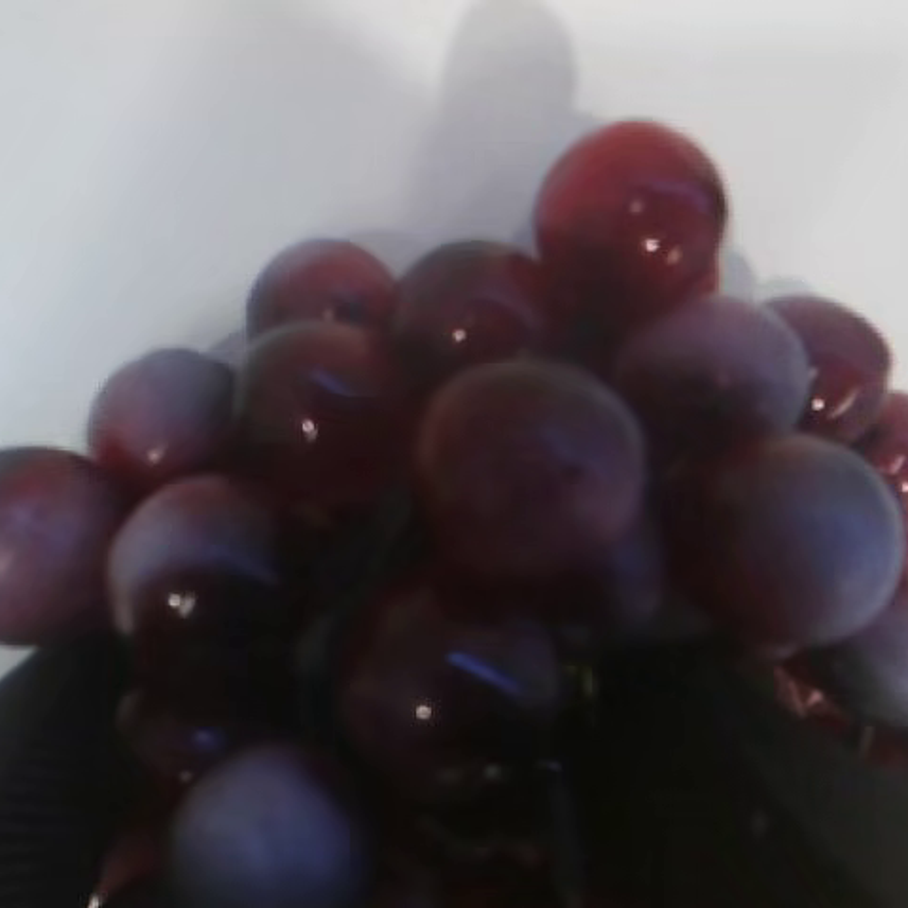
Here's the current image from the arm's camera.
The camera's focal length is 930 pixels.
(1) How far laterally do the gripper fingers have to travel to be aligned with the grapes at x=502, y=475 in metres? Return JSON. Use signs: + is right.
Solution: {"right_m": 0.009}
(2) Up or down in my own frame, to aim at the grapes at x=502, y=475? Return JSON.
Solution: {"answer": "up"}
